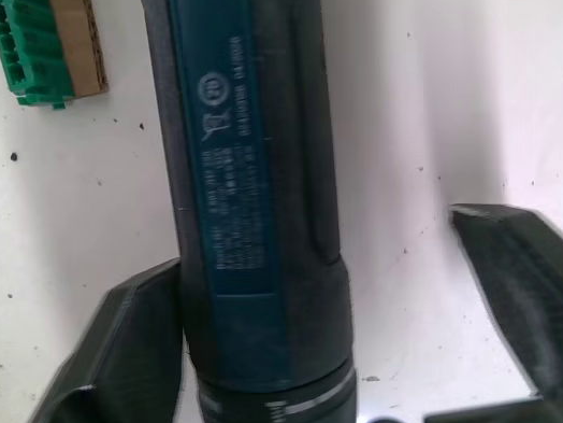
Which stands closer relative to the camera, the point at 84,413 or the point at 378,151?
the point at 84,413

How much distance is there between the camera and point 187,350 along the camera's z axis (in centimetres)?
9.5

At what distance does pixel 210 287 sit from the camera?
82 mm

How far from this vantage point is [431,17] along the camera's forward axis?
0.326 ft

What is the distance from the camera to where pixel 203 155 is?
0.08 metres

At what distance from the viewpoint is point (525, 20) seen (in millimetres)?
97

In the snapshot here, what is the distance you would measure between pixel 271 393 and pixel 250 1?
74 millimetres

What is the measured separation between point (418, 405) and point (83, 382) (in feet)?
0.30

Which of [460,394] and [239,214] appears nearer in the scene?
[239,214]

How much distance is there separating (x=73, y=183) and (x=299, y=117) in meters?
0.07

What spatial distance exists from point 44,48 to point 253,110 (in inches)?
2.87

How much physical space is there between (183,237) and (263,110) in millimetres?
30

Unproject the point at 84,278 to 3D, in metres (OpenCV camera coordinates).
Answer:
(-0.058, 0.020, 0.122)

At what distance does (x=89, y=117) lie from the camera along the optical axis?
0.11m

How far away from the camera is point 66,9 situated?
107 millimetres

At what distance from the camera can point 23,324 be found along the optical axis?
0.424 ft

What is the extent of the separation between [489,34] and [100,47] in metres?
0.10

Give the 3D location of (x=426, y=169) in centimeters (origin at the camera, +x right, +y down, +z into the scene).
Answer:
(3.7, -1.1, 10.6)

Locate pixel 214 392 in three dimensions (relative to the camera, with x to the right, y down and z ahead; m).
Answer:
(-0.014, 0.039, 0.088)

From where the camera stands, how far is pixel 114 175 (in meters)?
0.11

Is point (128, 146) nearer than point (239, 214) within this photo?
No
